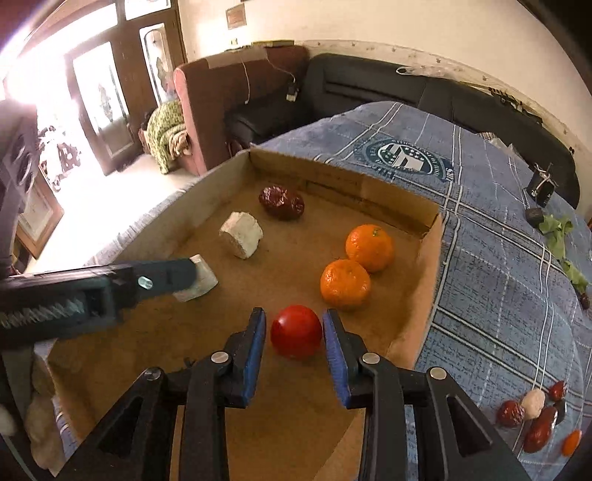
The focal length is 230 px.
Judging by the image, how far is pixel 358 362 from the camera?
0.249 ft

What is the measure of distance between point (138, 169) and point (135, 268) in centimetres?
271.0

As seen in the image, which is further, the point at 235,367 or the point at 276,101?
the point at 276,101

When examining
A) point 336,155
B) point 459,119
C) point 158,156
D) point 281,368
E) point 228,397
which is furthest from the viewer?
point 158,156

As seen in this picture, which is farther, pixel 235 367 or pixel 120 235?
pixel 120 235

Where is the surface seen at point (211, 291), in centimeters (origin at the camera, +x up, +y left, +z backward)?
(-2.7, 6.1, -16.1)

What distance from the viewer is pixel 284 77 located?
3.886 feet

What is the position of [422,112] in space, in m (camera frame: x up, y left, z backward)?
(0.347, -0.316, -0.406)

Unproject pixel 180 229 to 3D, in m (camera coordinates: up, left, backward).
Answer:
(0.024, 0.104, -0.191)

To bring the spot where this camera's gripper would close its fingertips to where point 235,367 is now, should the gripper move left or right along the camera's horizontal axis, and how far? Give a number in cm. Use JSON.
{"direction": "left", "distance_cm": 2.2}

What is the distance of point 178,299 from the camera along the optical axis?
152 millimetres

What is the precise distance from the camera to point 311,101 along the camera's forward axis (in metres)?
1.23

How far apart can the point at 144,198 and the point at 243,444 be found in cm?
204.1

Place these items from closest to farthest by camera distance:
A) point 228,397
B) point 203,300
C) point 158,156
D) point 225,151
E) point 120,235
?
point 228,397 → point 203,300 → point 120,235 → point 225,151 → point 158,156

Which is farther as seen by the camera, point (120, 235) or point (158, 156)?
point (158, 156)

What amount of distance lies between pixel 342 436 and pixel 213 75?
1478 millimetres

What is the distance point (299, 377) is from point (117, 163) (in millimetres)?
3250

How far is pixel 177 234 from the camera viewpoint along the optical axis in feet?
0.62

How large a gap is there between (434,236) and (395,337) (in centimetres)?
8.3

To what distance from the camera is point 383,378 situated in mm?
64

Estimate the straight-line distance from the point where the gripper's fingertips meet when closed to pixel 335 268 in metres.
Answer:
0.04

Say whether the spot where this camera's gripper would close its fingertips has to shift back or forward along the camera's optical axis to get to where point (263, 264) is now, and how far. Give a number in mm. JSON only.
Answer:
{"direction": "forward", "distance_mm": 44}

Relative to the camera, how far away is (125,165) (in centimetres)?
217.2

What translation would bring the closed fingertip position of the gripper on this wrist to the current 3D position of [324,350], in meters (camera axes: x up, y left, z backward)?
(-0.023, -0.019, -0.003)

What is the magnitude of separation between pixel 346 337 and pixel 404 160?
0.934 ft

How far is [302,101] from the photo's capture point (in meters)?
1.26

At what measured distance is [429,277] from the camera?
12.8 centimetres
